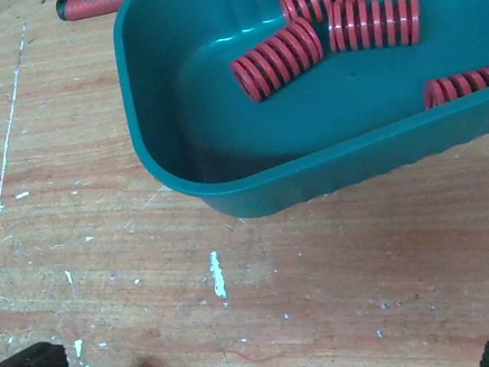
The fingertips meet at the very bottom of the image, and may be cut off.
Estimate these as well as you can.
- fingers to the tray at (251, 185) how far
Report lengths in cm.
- 10.3 cm
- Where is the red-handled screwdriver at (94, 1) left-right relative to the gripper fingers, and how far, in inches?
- left 5.6 in
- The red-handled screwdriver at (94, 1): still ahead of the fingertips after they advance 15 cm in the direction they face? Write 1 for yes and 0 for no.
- 1
